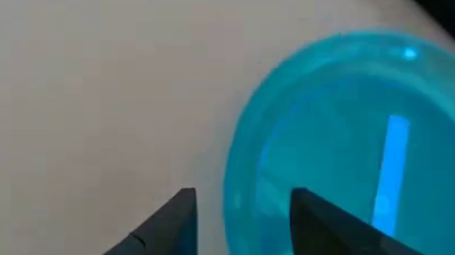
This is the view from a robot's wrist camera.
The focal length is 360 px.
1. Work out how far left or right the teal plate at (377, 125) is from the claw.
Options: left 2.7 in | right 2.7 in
right 2.7 in
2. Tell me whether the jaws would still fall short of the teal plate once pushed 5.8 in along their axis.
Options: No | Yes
No
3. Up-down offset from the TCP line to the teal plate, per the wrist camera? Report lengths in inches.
Up 0.3 in.
